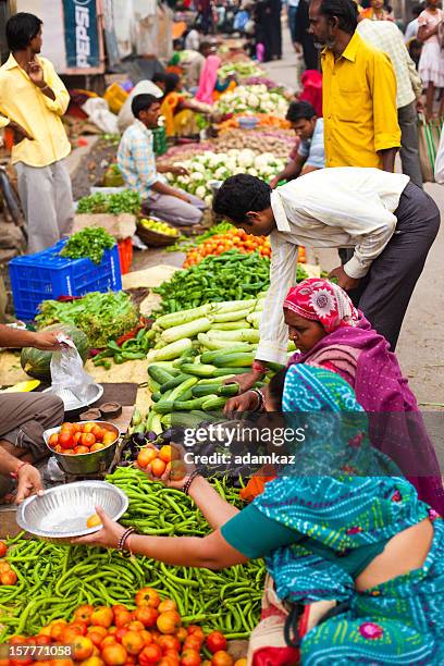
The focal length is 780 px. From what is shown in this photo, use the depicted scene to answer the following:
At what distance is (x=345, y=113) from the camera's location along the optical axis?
526 centimetres

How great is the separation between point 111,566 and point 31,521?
435mm

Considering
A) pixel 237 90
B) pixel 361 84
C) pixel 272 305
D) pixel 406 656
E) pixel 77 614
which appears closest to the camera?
pixel 406 656

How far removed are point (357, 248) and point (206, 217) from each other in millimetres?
6371

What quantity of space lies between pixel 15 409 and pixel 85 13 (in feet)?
35.2

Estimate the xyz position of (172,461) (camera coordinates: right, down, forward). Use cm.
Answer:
(-19, 49, 293)

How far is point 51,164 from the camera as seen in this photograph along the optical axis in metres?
7.36

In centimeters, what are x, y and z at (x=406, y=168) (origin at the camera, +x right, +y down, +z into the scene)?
(161, -144, 680)

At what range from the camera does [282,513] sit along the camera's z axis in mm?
2230

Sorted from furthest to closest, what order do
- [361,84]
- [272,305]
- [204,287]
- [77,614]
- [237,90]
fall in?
[237,90], [204,287], [361,84], [272,305], [77,614]

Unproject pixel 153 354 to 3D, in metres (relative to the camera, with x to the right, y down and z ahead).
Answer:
(-0.50, 0.16, 5.75)

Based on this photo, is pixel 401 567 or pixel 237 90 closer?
pixel 401 567

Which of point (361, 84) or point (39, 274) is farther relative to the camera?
point (39, 274)

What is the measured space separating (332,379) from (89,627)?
141cm

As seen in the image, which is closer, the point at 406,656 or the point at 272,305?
the point at 406,656

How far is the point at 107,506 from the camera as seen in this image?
3590mm

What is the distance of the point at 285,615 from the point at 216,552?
13.0 inches

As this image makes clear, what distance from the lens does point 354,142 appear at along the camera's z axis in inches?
209

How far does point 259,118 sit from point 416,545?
13289 millimetres

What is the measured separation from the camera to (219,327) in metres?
5.67

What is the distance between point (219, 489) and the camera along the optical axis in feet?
12.2

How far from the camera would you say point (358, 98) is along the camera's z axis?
5.17 meters

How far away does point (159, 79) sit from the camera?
45.1 ft
